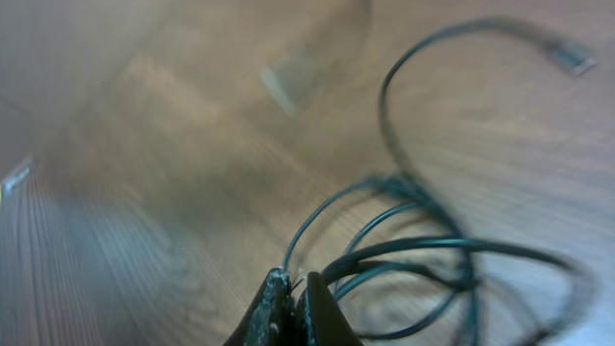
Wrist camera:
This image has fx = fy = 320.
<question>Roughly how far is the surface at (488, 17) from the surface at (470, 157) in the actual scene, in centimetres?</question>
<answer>approx 15.5 cm</answer>
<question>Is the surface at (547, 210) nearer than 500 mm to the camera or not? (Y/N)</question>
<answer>Y</answer>
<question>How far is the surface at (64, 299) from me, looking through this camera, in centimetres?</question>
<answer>Estimated at 39.7 cm.</answer>
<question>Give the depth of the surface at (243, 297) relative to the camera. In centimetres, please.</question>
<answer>Around 28.7 cm.</answer>
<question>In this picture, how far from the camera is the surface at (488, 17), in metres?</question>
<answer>0.308 m or so.</answer>
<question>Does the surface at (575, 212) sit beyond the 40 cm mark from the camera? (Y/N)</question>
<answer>N</answer>
